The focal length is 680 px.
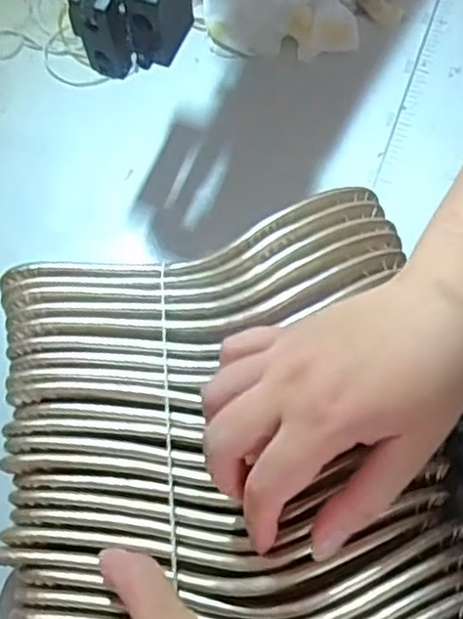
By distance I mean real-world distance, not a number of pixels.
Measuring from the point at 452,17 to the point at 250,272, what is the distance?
296mm

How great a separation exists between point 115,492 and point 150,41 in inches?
8.94

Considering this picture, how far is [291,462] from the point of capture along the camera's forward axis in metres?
0.282

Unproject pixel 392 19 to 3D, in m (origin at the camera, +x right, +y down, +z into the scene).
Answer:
(0.123, -0.220, 0.514)

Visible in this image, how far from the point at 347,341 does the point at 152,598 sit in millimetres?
140

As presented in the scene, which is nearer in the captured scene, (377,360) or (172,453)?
(377,360)

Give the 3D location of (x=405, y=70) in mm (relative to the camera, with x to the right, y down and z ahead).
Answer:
(130, -177, 501)

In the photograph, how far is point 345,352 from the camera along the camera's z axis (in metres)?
0.290

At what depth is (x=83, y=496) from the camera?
0.349 metres

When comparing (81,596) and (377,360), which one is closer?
(377,360)

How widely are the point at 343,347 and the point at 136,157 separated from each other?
0.253m

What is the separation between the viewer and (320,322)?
0.307 meters

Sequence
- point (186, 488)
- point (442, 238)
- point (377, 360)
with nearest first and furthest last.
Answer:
point (377, 360), point (442, 238), point (186, 488)

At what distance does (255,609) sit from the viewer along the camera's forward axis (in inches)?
12.47

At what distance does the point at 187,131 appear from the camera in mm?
486

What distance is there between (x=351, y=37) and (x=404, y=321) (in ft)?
0.974

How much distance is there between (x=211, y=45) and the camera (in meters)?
0.511

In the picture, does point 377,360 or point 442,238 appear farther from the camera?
point 442,238

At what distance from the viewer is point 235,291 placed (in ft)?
1.214

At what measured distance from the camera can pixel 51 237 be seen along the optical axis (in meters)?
0.464

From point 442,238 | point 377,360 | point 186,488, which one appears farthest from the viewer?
point 186,488

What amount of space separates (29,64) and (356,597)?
421 millimetres

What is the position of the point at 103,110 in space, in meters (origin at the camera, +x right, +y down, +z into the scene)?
(-0.090, -0.142, 0.496)
